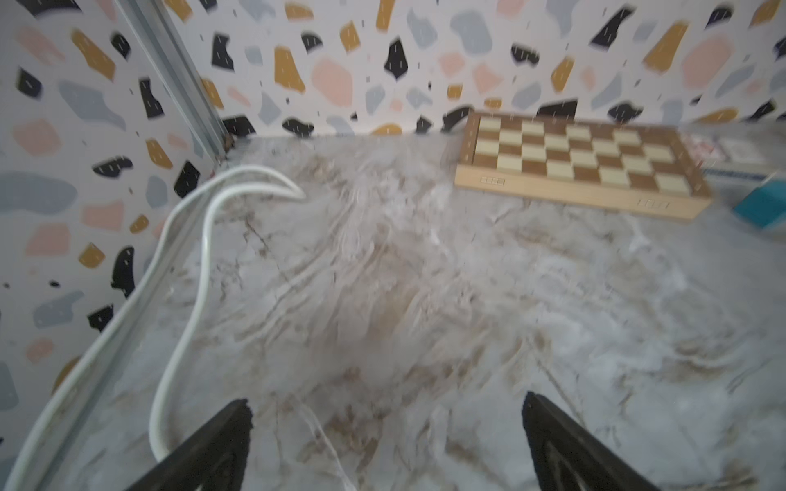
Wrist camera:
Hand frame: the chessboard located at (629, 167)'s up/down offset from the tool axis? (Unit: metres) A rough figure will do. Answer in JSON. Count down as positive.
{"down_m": -0.04}
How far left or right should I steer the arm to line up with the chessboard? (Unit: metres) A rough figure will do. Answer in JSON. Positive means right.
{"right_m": 0.25}
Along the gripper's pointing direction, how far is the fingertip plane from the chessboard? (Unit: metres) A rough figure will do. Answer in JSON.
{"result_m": 0.23}
